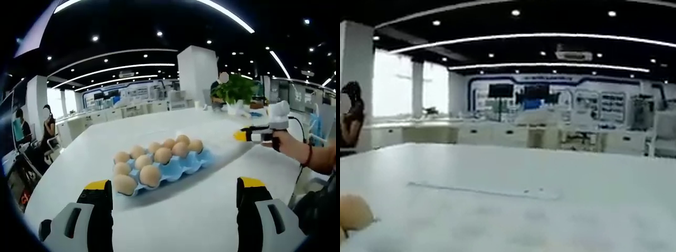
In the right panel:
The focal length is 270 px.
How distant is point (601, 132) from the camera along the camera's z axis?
2.639 meters

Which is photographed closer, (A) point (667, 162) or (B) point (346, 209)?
(B) point (346, 209)

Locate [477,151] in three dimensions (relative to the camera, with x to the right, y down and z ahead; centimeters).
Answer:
(-10.6, 9.0, 92.5)

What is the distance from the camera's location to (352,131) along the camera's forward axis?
213.9 centimetres

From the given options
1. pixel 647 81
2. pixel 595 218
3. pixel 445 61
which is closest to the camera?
pixel 595 218

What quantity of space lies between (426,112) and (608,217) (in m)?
6.162

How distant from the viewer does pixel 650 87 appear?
590.6cm

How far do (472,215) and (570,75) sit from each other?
643.3cm

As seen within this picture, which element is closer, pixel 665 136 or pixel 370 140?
pixel 665 136

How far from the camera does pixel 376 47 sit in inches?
210.28

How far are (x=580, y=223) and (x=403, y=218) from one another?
0.574ft

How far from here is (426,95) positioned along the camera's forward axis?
612.0 cm

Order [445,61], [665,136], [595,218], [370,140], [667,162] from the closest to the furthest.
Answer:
1. [595,218]
2. [667,162]
3. [665,136]
4. [370,140]
5. [445,61]

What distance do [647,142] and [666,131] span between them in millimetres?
297

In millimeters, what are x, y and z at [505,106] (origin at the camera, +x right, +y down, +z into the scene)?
(-58, -467, 6327)

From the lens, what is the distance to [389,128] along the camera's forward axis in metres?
3.300

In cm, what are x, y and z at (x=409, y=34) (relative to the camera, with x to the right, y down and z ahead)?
(-223.2, -220.8, 566.5)

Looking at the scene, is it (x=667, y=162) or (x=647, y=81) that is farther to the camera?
(x=647, y=81)

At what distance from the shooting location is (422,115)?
6066 mm

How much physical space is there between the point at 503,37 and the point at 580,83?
2.229m

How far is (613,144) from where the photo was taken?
2560mm

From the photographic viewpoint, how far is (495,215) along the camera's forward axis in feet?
0.837

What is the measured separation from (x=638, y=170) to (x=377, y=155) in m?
0.828
